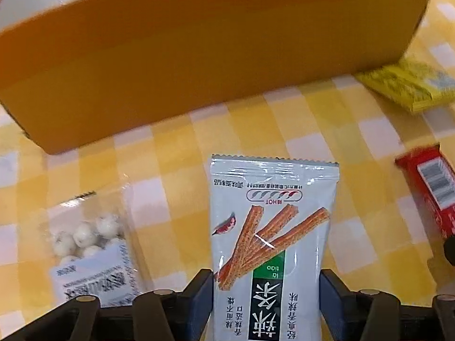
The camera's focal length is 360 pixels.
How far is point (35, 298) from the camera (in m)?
0.180
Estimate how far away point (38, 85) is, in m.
0.163
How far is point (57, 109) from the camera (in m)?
0.186
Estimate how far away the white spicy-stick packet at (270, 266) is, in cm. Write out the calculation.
Real size ~ 4.5 cm
Opposite edges: (213, 264), (319, 269)
Apparent size = sqrt((319 - 213)**2 + (269 - 264)**2) = 106 px
Distance = focal length * real size / apparent size = 360 * 4.5 / 106 = 15.3 cm
